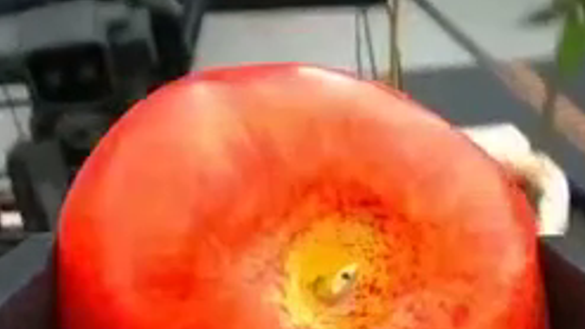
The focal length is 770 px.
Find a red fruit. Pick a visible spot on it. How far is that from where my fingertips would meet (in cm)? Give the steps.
Where the fingertips would meet: pixel (309, 260), depth ≈ 10.9 cm
Red fruit: pixel (301, 278), depth ≈ 9.4 cm
Ahead = object depth − fingertip depth = 9.4 − 10.9 = -1.5 cm
Right of the fingertips ≈ -0.2 cm
Down from the fingertips ≈ 0.0 cm
Total distance = √(ahead² + right² + down²) = √((-1.5)² + (-0.2)² + 0.0²) = 1.5 cm
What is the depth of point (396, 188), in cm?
10.0
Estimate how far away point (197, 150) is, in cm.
9.8
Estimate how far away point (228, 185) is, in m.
0.095
